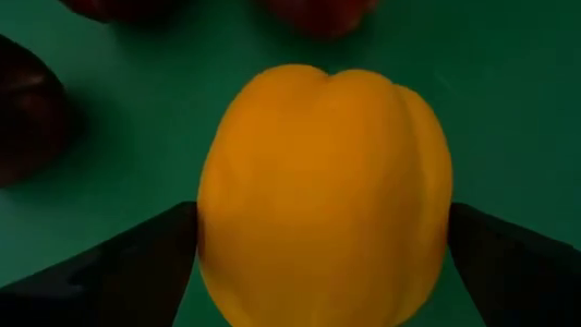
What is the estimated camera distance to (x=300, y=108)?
0.099 m

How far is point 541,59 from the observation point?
15.2 cm

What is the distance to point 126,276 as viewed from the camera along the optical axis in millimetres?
68

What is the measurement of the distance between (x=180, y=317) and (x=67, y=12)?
167 mm

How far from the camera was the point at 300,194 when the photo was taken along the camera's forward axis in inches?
3.47

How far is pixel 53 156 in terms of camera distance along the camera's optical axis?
0.168m

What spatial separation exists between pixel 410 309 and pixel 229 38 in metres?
0.142

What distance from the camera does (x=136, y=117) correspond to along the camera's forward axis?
0.174m

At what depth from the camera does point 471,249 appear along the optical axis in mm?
94

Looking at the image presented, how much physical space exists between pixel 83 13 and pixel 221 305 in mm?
147

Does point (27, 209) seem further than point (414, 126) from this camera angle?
Yes

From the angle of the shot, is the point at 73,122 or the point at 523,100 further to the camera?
the point at 73,122

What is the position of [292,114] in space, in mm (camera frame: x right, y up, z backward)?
(1, 14, -99)

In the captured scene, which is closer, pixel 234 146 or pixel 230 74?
pixel 234 146

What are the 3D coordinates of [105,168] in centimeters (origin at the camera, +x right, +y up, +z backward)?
(-9.0, -0.2, -17.3)

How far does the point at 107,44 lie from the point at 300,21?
0.105 metres

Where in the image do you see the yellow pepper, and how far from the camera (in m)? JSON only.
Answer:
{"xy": [326, 206], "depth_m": 0.086}

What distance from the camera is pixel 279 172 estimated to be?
92mm
